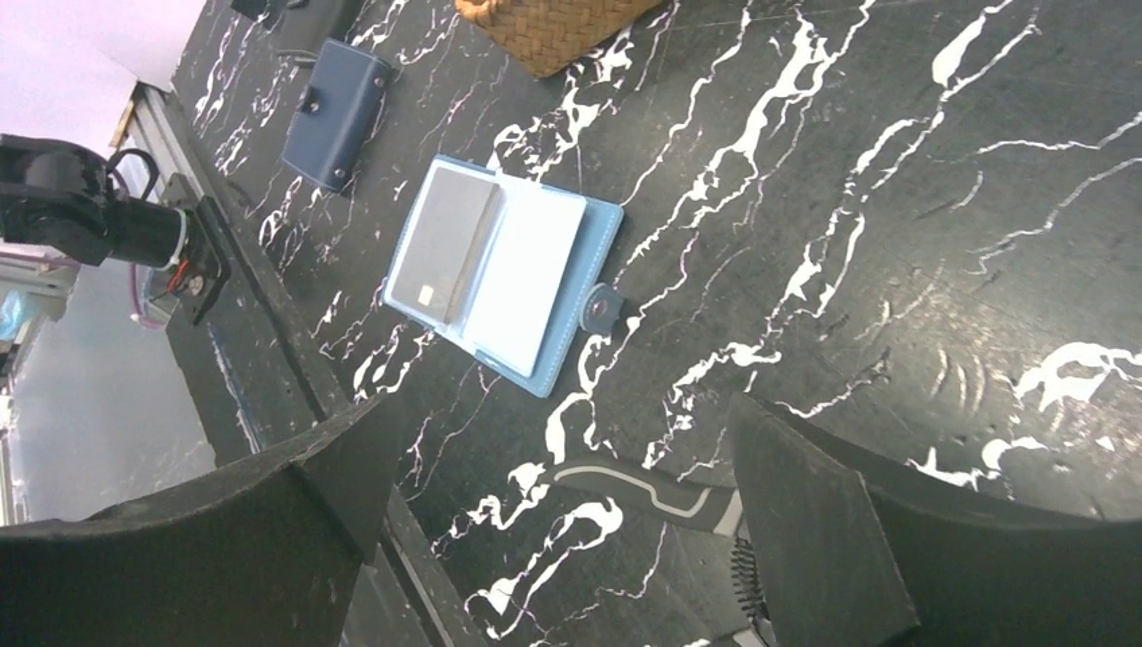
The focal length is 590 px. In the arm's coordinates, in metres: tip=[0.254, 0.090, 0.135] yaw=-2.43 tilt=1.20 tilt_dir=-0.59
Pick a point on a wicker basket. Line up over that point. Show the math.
Wicker basket: pixel (548, 30)
Where the gripper would land: (713, 428)
Error right in the picture ≈ -0.061 m
Error up in the picture ≈ 0.205 m
Picture right, in the arm's axes = (cos(yaw), sin(yaw)) = (cos(-2.43), sin(-2.43)) = (-0.757, -0.653)
Picture up, in the arm's axes = (-sin(yaw), cos(yaw)) = (0.653, -0.757)
Move = error right · picture right + error up · picture up = -0.061 · (-0.757, -0.653) + 0.205 · (0.653, -0.757) = (0.180, -0.115) m
Goal = tip + move = (0.254, 0.090) + (0.180, -0.115) = (0.434, -0.025) m
Length of the move = √(0.180² + (-0.115)²) = 0.214 m
Already lined up (within 0.02 m)? 0.214 ≥ 0.02, so no
